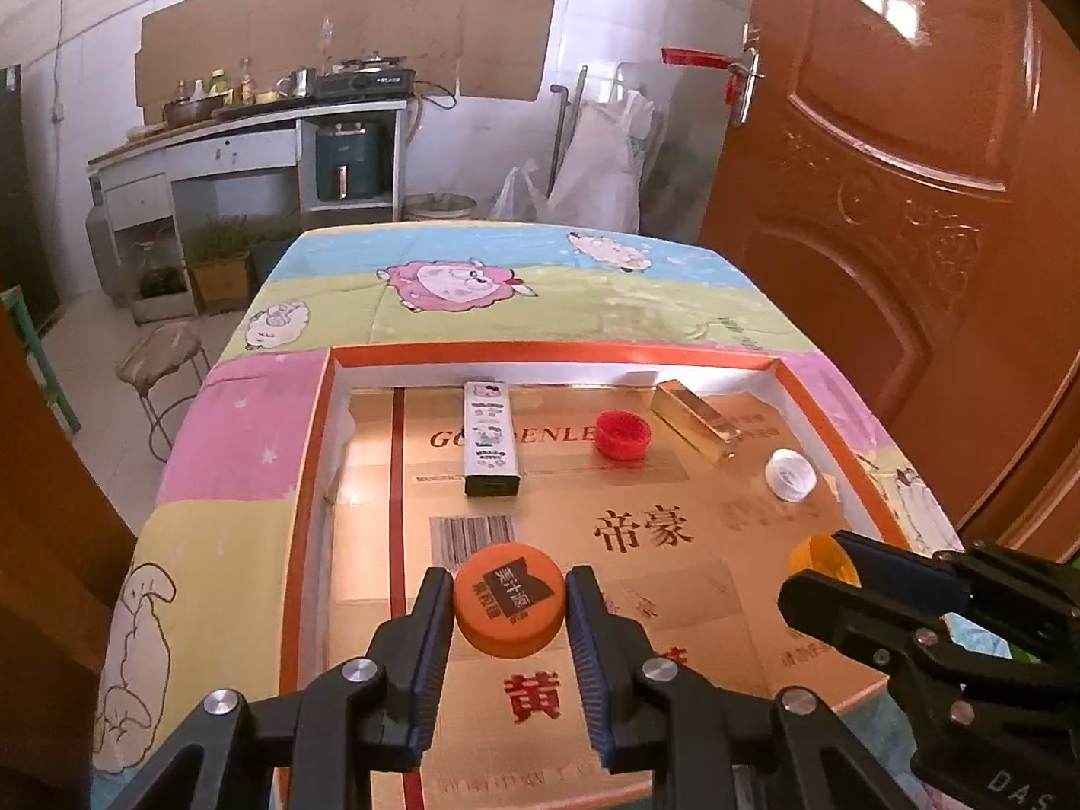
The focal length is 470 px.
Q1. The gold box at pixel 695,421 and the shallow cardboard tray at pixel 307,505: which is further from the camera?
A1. gold box

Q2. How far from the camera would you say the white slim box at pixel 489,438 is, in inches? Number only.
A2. 9

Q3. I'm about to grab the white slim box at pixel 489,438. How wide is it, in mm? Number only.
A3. 25

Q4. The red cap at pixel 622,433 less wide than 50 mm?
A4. yes

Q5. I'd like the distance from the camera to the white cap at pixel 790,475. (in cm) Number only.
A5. 23

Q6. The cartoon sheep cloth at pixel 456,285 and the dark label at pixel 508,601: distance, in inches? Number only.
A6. 13

